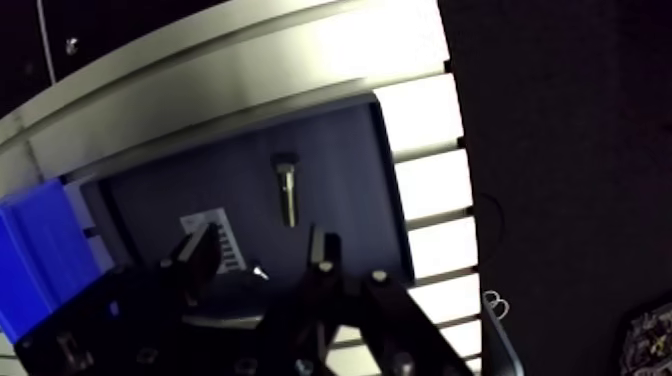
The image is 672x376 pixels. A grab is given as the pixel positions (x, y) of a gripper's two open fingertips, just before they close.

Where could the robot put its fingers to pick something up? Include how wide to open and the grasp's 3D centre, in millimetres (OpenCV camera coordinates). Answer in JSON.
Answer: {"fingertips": [[244, 192], [339, 178]], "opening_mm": 61, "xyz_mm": [-26, -8, 240]}

